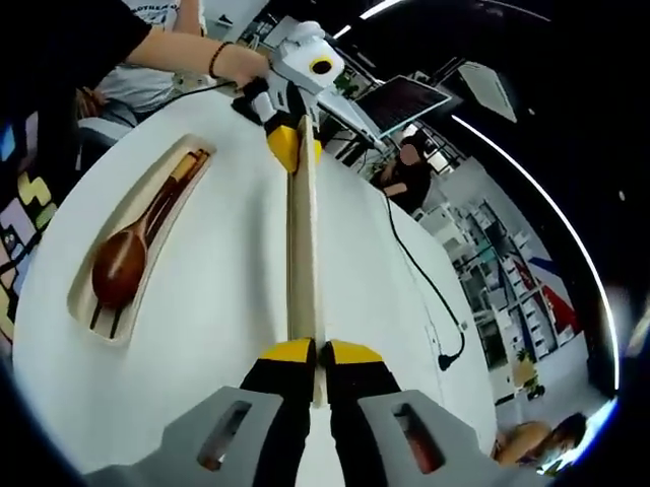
Which of the spot at pixel [403, 346] or the spot at pixel [207, 224] is the shorter distance from the camera?
That would be the spot at pixel [207, 224].
which is nearer, the spot at pixel [255, 325] or the spot at pixel [454, 256]
The spot at pixel [255, 325], I think.
depth of the spot at pixel [446, 152]
A rough figure will do.
Depth: 474 cm.
